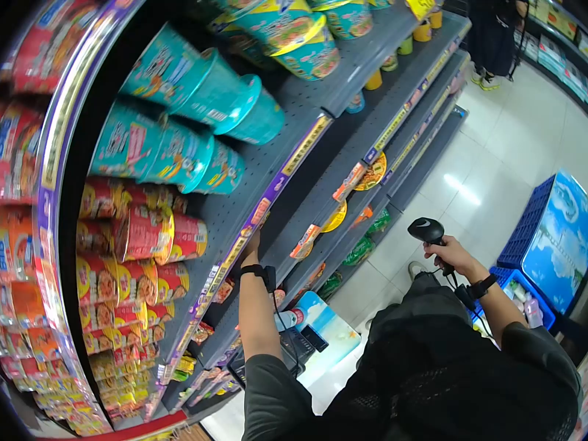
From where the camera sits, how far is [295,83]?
43.8 centimetres

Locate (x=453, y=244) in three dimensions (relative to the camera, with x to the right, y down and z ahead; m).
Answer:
(0.372, 0.054, 0.431)

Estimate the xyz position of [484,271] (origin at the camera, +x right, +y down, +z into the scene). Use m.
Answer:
(0.417, 0.109, 0.353)

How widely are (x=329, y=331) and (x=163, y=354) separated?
0.792 metres

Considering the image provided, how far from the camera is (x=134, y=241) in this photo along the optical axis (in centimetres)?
35.4

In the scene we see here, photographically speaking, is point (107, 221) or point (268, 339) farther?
point (107, 221)

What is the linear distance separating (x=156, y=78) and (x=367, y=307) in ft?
5.163

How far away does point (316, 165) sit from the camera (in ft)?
2.311

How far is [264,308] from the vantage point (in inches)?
17.99

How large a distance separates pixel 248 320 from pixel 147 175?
34.0 centimetres

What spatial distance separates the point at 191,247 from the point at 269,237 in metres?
0.334

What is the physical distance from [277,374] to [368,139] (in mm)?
644

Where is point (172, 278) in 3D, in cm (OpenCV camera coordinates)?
(-30.9, 14.4, 49.8)

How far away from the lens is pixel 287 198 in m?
0.726

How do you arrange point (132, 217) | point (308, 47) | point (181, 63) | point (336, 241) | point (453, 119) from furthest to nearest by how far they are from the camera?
point (453, 119), point (336, 241), point (132, 217), point (308, 47), point (181, 63)

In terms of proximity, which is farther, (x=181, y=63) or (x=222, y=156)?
(x=222, y=156)

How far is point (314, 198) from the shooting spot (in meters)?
0.695

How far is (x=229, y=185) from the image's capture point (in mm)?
457

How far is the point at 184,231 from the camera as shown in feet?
1.479

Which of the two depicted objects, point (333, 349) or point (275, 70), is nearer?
point (275, 70)

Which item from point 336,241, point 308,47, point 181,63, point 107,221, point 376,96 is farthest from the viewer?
point 336,241

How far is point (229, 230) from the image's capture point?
18.84 inches

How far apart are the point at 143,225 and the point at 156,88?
0.256m
